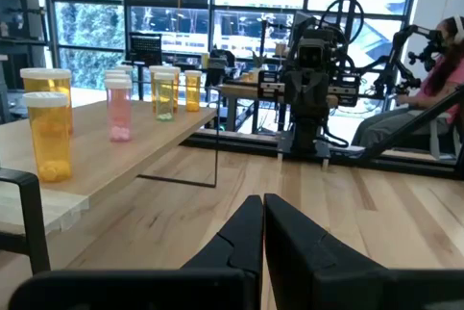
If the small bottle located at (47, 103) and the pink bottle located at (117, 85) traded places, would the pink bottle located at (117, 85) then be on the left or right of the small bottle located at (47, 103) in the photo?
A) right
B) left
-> B
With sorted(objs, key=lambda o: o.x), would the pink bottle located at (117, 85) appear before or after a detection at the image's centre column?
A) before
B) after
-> A
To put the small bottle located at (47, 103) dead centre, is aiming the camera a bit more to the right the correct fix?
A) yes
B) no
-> B
